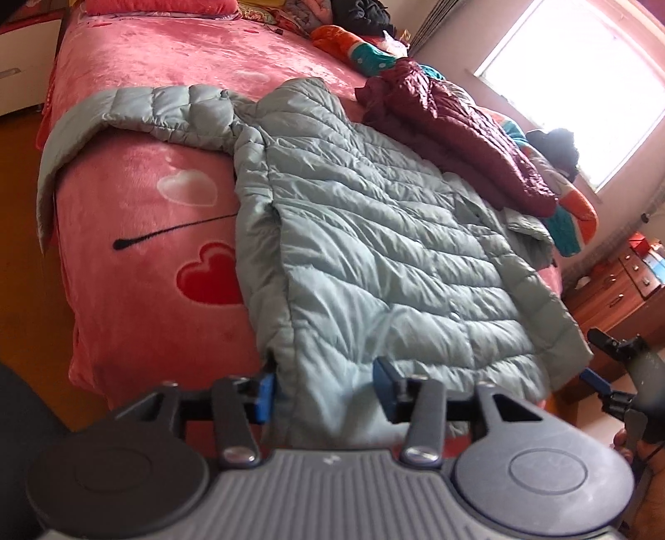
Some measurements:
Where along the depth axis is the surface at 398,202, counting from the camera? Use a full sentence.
Seen from the camera, the surface at 398,202 lies at a depth of 32.2 cm.
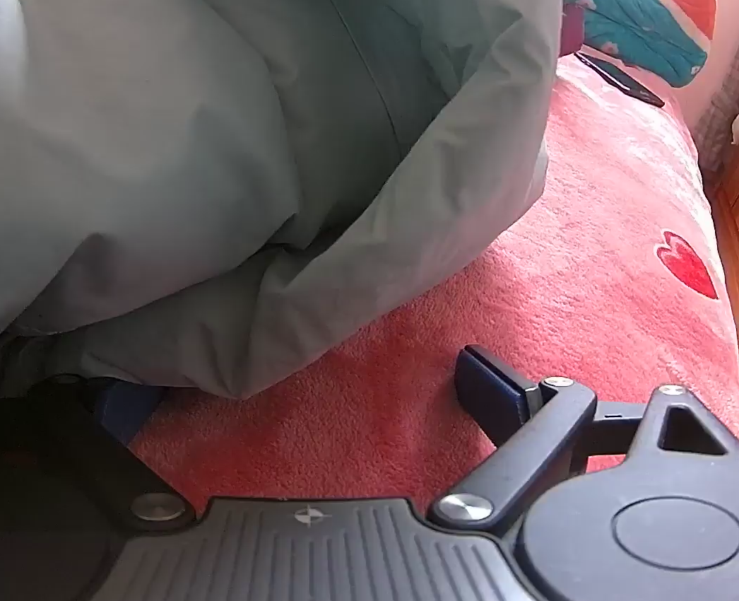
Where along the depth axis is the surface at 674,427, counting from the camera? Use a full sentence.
Seen from the camera, the surface at 674,427 lies at a depth of 8.3 cm.
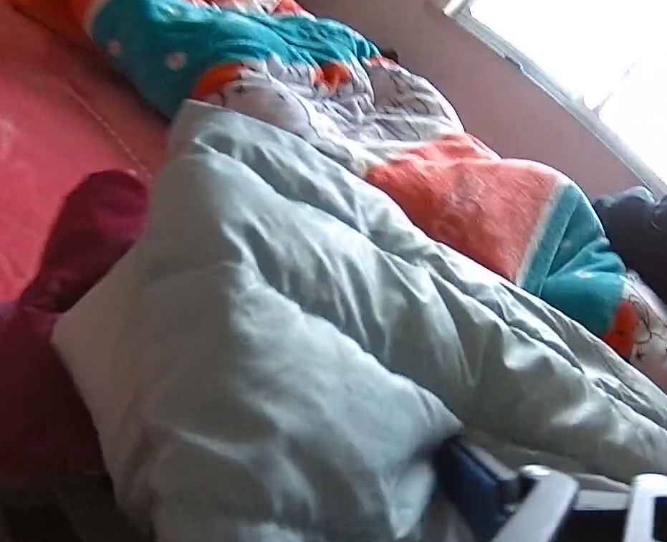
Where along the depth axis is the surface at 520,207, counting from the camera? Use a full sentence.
Seen from the camera, the surface at 520,207 lies at a depth of 65.5 cm.
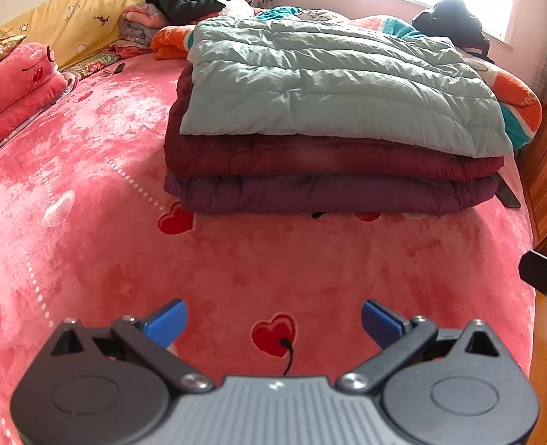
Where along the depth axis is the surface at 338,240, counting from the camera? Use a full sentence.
Seen from the camera, the surface at 338,240 lies at a depth of 30.9 cm.
